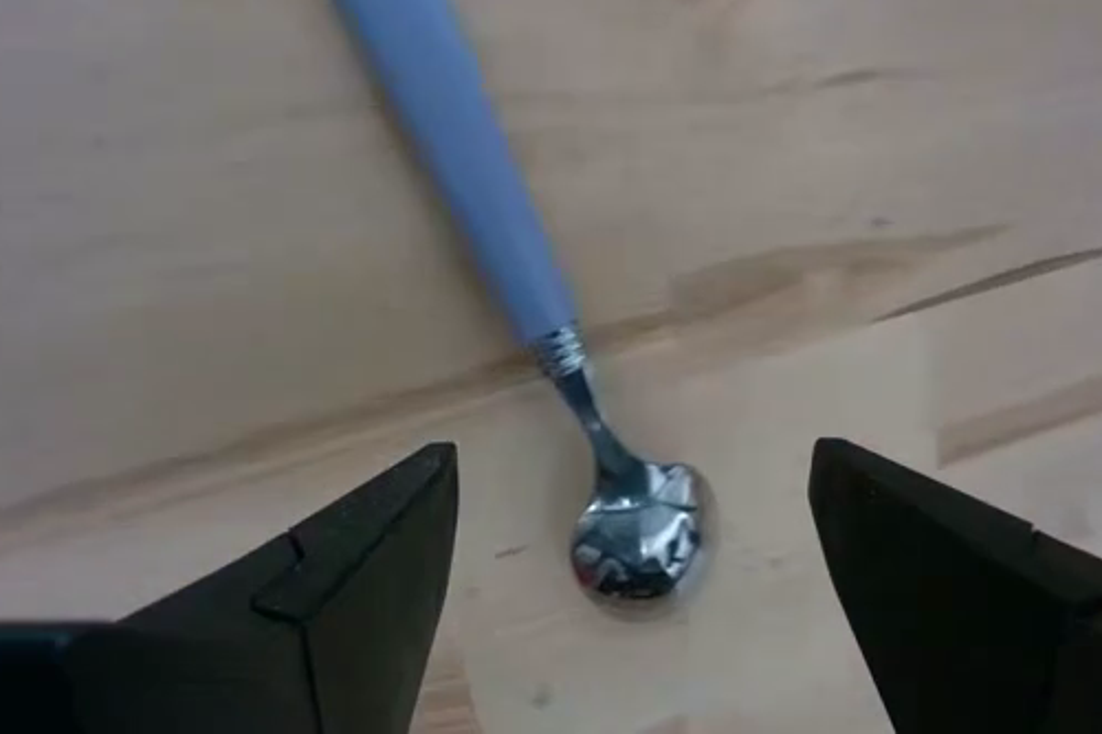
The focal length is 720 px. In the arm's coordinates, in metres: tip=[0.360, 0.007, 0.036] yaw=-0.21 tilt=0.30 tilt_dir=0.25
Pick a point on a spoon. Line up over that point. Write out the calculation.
Spoon: at (522, 293)
Where the gripper would land: (567, 394)
Offset right in the picture ~ -0.010 m
Offset up in the picture ~ 0.023 m
Picture right, in the arm's axes = (cos(yaw), sin(yaw)) = (cos(-0.21), sin(-0.21)) = (0.978, -0.208)
Picture up, in the arm's axes = (-sin(yaw), cos(yaw)) = (0.208, 0.978)
Move = offset right * picture right + offset up * picture up = -0.010 * (0.978, -0.208) + 0.023 * (0.208, 0.978) = (-0.005, 0.025) m
New position = tip + move = (0.360, 0.007) + (-0.005, 0.025) = (0.355, 0.032) m
Distance to move = sqrt((-0.005)**2 + 0.025**2) = 0.025 m
Lined up already (within 0.02 m)? 0.025 >= 0.02, so no
